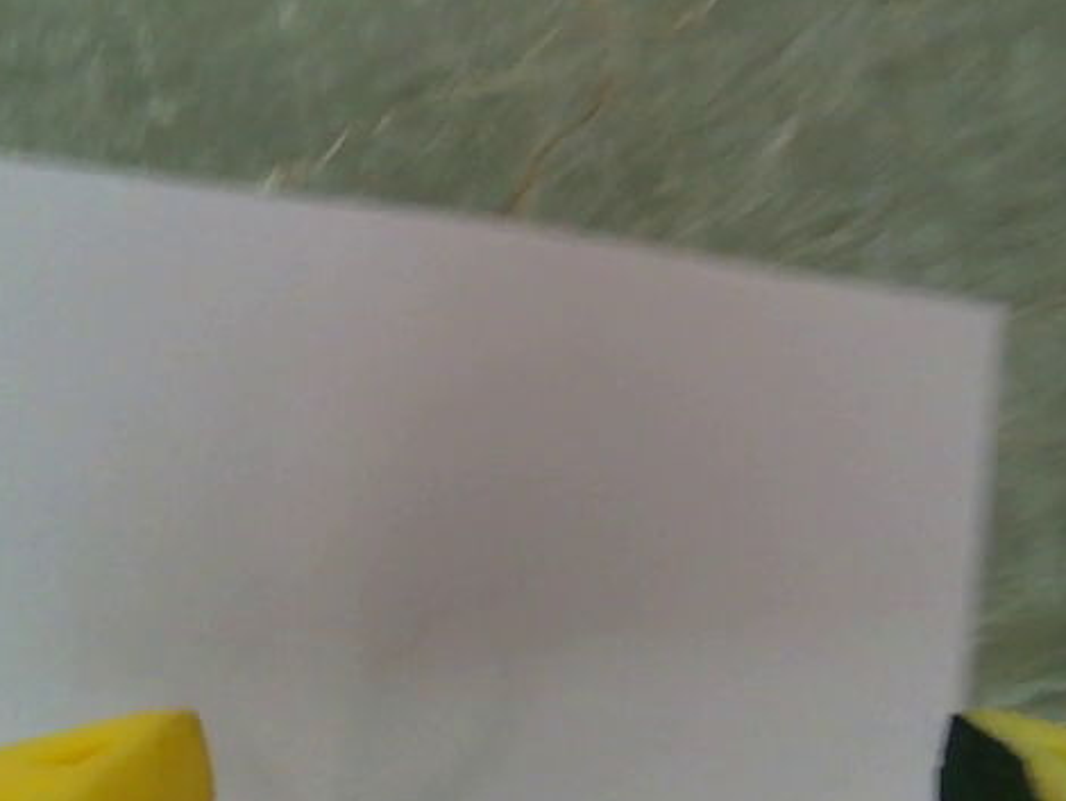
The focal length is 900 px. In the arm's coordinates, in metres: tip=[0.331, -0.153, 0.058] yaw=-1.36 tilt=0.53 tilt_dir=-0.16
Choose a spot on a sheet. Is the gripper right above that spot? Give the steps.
Sheet: at (520, 568)
Where the gripper would land: (503, 665)
Gap right in the image ≈ 0.003 m
Gap up in the image ≈ 0.016 m
Image right, in the arm's axes = (cos(yaw), sin(yaw)) = (cos(-1.36), sin(-1.36)) = (0.209, -0.978)
Image up, in the arm's axes = (-sin(yaw), cos(yaw)) = (0.978, 0.209)
Move = gap right × image right + gap up × image up = 0.003 × (0.209, -0.978) + 0.016 × (0.978, 0.209) = (0.016, 0.000) m
Target = tip + move = (0.331, -0.153) + (0.016, 0.000) = (0.347, -0.153) m
Distance to move = √(0.016² + 0.000²) = 0.016 m
Lined up (within 0.02 m)? 0.016 < 0.02, so yes
